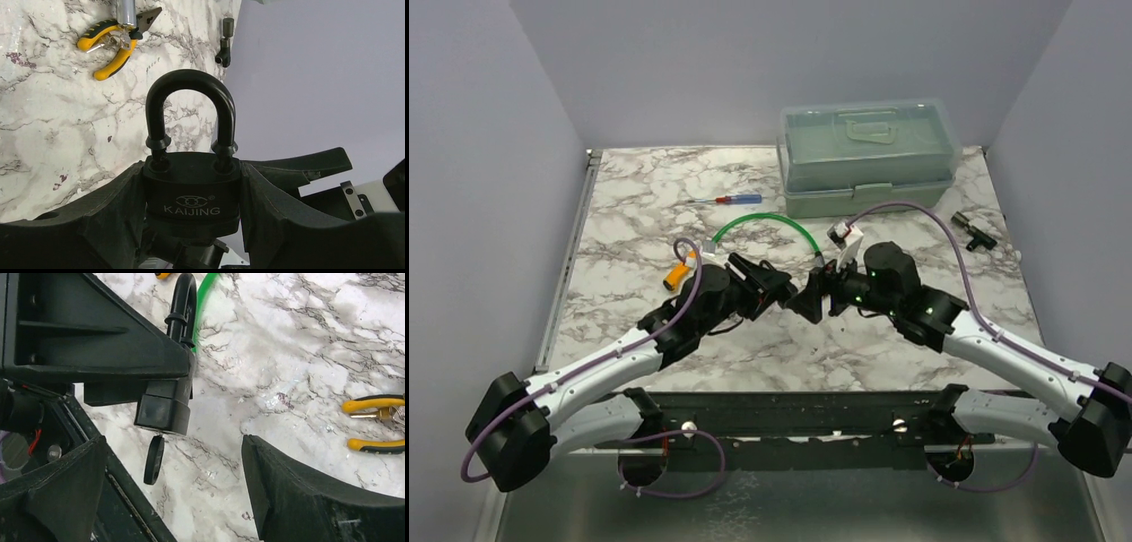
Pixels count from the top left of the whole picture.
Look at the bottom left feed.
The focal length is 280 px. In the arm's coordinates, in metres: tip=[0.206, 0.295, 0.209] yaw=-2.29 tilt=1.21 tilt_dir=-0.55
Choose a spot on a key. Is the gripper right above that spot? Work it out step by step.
Key: pixel (154, 459)
Where the gripper would land: (176, 441)
Offset right in the image ≈ -0.014 m
Offset up in the image ≈ -0.008 m
Image right, in the arm's axes = (cos(yaw), sin(yaw)) = (cos(-2.29), sin(-2.29)) = (-0.659, -0.752)
Image up, in the arm's axes = (-sin(yaw), cos(yaw)) = (0.752, -0.659)
Move = offset right * image right + offset up * image up = -0.014 * (-0.659, -0.752) + (-0.008) * (0.752, -0.659) = (0.003, 0.016) m
Goal = tip + move = (0.206, 0.295) + (0.003, 0.016) = (0.209, 0.311) m
Length of the move = sqrt(0.003^2 + 0.016^2) = 0.016 m
Lined up (within 0.02 m)? 0.016 < 0.02, so yes
